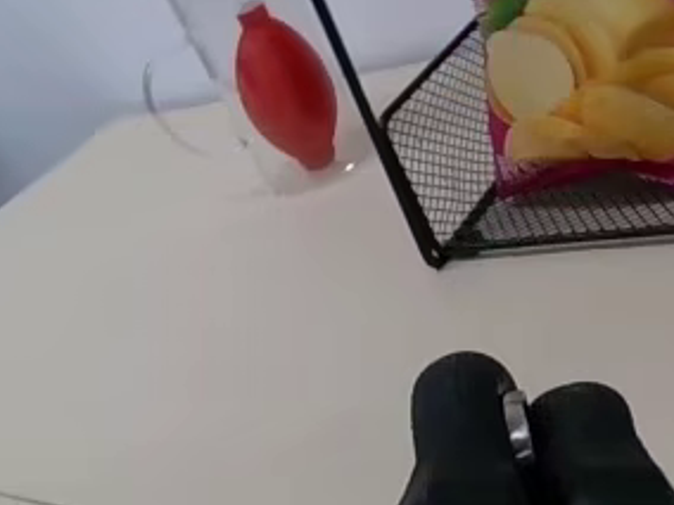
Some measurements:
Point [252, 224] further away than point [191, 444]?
Yes.
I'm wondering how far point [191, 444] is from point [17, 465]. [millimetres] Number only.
92
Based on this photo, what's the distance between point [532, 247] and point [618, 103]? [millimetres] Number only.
69
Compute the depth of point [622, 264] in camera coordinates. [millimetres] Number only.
325
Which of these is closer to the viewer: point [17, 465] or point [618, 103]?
point [618, 103]
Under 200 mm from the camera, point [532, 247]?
No.
